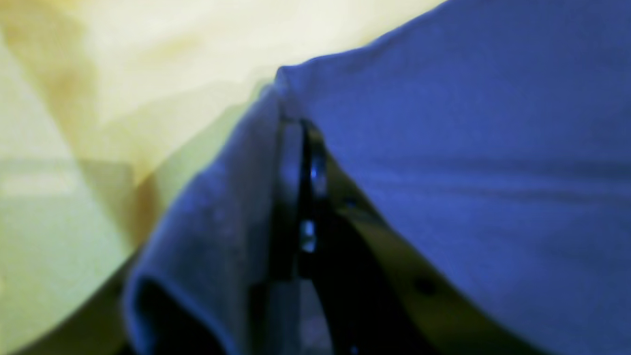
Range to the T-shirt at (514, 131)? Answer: 16.0 cm
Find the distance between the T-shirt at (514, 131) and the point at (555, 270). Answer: 6.4 cm
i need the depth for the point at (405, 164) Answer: 14.3 cm
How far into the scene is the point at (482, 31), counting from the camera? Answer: 15.6 cm
